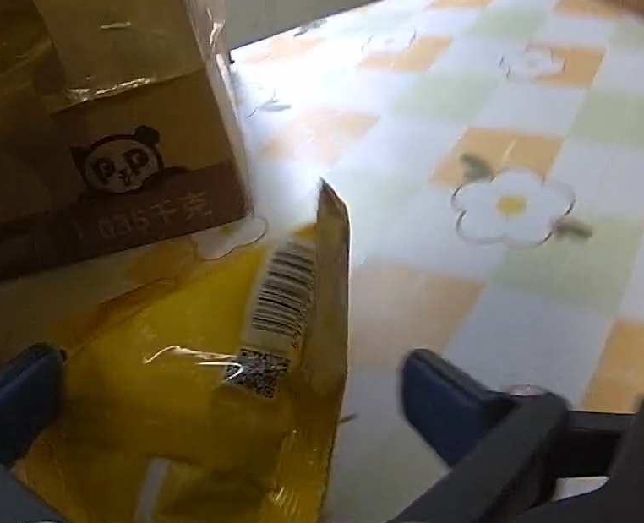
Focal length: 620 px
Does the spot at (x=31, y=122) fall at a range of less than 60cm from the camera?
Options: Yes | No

Yes

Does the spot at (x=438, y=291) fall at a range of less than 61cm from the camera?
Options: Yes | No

Yes

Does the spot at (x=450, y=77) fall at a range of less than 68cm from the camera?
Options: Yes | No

Yes

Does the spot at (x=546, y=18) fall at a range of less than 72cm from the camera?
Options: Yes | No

Yes

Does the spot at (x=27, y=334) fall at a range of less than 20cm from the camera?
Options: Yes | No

No

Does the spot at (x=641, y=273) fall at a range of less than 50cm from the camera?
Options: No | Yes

Yes

